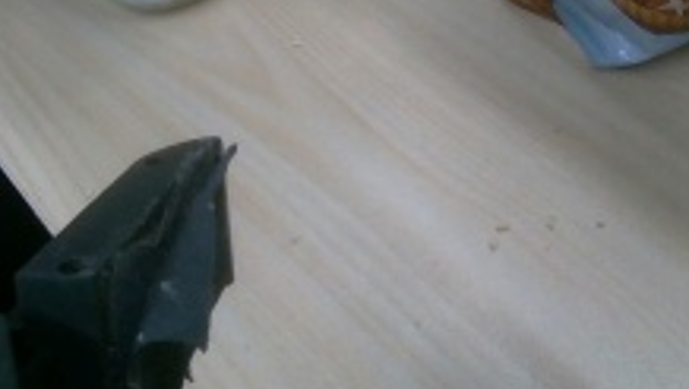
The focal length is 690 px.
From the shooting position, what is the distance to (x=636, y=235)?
15.1cm

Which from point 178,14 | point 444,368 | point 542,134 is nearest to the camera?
point 444,368

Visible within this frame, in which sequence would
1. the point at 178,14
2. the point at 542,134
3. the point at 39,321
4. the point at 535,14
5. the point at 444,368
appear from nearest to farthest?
the point at 39,321, the point at 444,368, the point at 542,134, the point at 535,14, the point at 178,14

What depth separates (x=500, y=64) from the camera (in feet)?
0.599

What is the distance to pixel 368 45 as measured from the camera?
193mm

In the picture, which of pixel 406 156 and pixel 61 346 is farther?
pixel 406 156

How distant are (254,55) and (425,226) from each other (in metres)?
0.075

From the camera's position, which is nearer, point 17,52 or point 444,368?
point 444,368

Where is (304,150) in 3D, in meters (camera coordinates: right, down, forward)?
(-0.010, -0.012, 0.177)

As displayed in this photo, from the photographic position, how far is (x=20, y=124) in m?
0.195

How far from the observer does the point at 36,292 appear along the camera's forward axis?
66 millimetres

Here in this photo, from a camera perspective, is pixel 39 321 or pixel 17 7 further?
pixel 17 7

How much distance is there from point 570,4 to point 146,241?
13.7 centimetres

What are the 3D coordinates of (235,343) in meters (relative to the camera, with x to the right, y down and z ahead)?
(-0.023, 0.031, 0.152)

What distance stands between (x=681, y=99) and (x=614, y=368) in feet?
0.244

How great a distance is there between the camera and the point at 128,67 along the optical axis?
202mm

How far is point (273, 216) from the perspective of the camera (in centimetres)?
16.8

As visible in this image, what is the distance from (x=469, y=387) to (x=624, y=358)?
32 mm

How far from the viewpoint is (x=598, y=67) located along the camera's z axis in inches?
6.96

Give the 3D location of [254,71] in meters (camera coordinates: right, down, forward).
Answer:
(-0.025, -0.035, 0.194)

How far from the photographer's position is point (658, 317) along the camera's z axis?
0.141m

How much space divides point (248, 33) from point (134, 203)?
0.434 ft

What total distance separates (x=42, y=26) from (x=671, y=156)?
0.610ft
